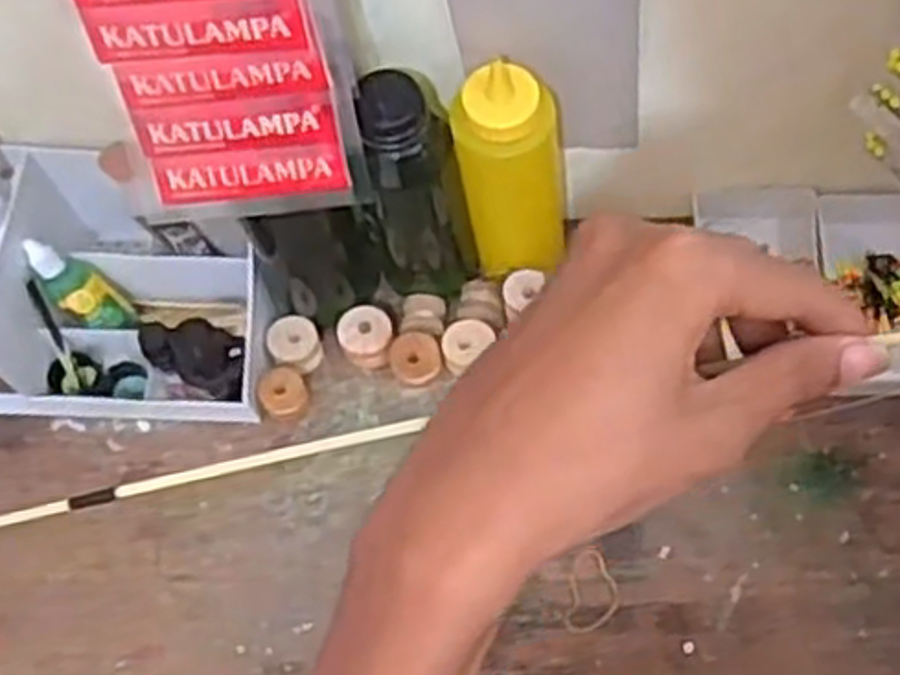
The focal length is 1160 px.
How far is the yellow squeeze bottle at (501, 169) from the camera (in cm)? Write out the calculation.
Opposite edges: (495, 59), (526, 270)
Actual size ≈ 12.7 cm
Size in pixels = √((526 − 495)² + (270 − 59)²) = 213 px
Distance from the camera = focal length × actual size ÷ size in pixels = 1160 × 12.7 ÷ 213 = 69.2 cm
